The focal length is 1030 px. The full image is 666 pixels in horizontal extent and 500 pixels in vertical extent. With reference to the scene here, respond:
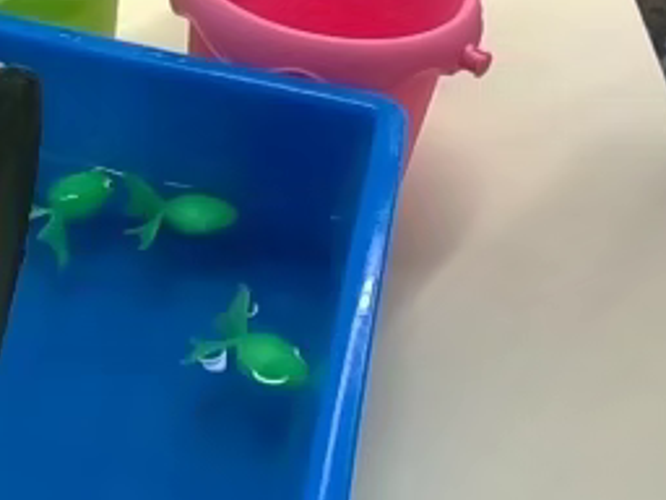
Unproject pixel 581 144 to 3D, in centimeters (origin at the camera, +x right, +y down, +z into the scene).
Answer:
(11.1, -4.8, 45.2)

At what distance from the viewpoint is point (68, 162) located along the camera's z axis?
13.57 inches

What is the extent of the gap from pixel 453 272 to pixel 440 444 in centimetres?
8.3

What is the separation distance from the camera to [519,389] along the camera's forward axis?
0.344 m

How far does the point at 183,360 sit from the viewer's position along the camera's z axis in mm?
317

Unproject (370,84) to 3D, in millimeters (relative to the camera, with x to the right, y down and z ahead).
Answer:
(12, -54, 328)

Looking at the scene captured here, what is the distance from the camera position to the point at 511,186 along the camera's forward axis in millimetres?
427

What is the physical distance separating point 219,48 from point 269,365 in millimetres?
104

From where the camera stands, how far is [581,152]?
44.9 centimetres

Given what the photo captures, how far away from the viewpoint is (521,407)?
0.338 metres

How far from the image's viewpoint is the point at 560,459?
0.325m

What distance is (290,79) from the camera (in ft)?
1.041

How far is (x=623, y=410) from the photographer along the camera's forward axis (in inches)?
13.68

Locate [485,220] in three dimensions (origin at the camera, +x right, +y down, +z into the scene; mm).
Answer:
(60, -13, 409)
